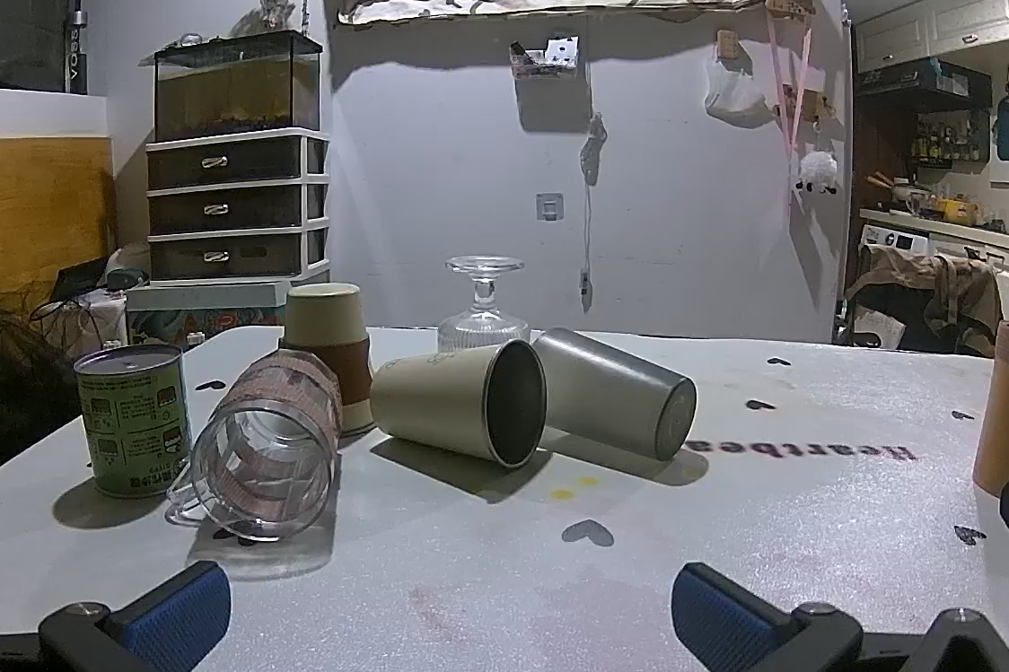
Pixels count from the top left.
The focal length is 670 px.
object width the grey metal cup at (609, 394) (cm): 6
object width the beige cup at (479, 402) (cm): 7
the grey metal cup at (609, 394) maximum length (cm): 11
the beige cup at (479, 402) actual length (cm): 11
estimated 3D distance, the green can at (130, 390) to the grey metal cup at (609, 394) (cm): 30
